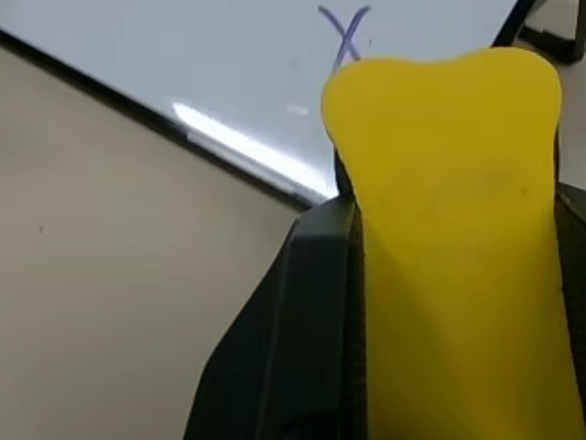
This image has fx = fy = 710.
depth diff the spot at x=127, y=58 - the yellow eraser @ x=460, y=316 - 6.6 in
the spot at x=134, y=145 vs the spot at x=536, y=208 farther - the spot at x=134, y=145
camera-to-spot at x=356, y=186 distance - 3.7 in
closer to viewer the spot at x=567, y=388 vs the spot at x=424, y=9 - the spot at x=567, y=388
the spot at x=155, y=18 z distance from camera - 10.0 in
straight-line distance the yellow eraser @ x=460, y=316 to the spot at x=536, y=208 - 0.7 in
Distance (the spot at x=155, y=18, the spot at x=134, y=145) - 1.8 in
